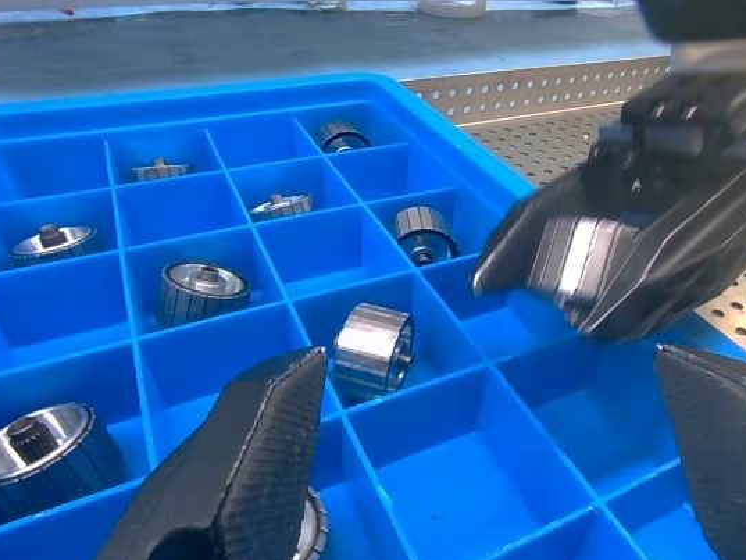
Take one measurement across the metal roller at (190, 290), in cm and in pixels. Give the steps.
Actual size ≈ 3.4 cm
Endpoints: (160, 298), (244, 277)
Apparent size = √((244 - 160)² + (298 - 277)²) = 87 px
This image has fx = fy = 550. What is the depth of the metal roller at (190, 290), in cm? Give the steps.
Distance from the camera = focal length · actual size / apparent size = 550 · 3.4 / 87 = 21.5 cm
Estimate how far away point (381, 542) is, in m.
0.150
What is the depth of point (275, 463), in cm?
7.6
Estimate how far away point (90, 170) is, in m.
0.281
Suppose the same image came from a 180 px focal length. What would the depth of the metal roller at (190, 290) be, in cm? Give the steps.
Distance from the camera = focal length · actual size / apparent size = 180 · 3.4 / 87 = 7.0 cm
